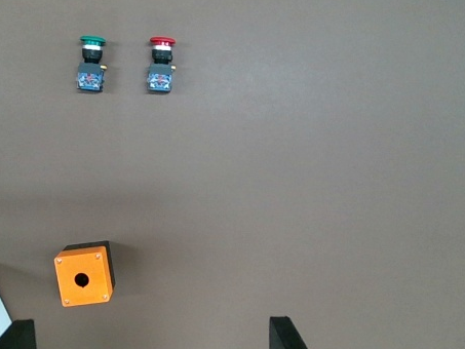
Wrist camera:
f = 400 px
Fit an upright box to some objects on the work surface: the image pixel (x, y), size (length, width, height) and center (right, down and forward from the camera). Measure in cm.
- orange box: [84, 272]; [8.6, 8.2, 6.4]; [-22.3, 14.9, 59.7] cm

